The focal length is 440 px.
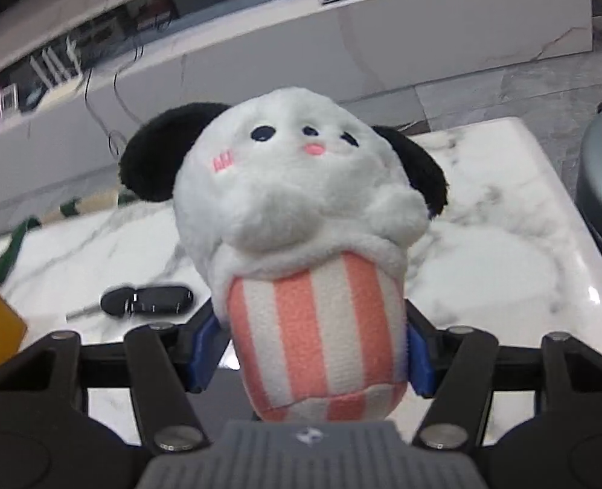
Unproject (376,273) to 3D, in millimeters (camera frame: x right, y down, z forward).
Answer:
(18, 7, 108)

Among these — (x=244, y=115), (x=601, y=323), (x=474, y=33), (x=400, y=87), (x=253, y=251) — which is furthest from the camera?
(x=400, y=87)

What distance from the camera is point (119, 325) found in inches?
15.14

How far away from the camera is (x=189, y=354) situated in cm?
10.0

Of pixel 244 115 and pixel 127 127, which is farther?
pixel 127 127

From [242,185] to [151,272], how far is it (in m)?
0.34

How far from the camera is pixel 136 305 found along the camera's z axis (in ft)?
1.23

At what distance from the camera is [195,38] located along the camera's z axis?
128.2 centimetres

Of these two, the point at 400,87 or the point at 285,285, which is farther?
the point at 400,87

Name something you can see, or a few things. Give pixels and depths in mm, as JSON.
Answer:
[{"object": "plush toy", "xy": [302, 204], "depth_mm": 105}]

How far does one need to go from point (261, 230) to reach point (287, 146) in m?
0.03

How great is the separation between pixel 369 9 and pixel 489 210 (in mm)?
968

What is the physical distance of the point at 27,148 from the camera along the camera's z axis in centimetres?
144.2

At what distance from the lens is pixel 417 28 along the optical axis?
1129 mm

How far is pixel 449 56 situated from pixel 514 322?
1.12 meters

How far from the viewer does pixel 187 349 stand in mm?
101

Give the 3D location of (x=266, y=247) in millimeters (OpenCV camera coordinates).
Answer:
(-8, 1, 103)

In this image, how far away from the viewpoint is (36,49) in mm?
1405
